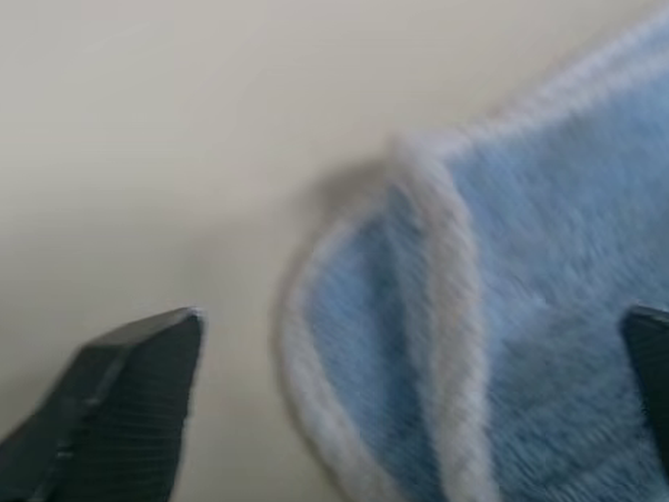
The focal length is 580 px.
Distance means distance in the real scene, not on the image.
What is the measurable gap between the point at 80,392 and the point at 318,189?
2.85 inches

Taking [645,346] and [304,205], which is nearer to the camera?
[645,346]

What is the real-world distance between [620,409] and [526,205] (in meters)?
0.044

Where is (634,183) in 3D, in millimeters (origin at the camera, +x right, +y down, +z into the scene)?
(67, -15, 125)

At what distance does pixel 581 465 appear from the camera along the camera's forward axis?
0.091m

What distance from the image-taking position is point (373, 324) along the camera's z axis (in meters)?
0.112

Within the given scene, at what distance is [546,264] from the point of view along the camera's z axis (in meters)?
0.112

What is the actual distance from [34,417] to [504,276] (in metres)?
0.081

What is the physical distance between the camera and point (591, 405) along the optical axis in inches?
3.79

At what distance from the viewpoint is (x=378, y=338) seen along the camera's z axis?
0.110 metres

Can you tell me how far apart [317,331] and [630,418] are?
0.191ft

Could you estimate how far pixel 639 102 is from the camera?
0.135 m

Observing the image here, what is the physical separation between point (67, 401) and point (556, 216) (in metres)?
0.096

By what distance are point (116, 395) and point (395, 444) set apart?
0.174 feet

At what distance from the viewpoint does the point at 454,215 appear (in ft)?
0.360

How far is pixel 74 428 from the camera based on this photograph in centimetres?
6.1

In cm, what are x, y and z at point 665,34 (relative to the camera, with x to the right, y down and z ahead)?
(9.0, -5.9, 15.3)

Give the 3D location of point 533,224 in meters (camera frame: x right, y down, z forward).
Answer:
(0.041, -0.005, 0.115)

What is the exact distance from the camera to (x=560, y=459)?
0.092 m

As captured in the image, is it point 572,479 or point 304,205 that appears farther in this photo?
point 304,205
